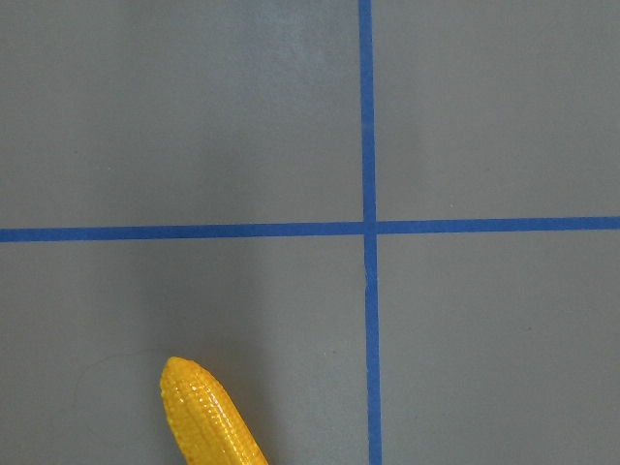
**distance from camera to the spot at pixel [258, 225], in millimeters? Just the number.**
343

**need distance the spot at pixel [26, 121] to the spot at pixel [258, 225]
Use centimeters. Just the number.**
19.4

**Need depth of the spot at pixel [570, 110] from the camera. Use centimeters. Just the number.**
34.3

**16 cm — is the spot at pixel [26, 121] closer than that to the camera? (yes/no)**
No

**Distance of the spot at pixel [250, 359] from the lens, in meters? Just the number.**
0.341

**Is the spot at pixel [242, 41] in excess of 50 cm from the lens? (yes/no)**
No

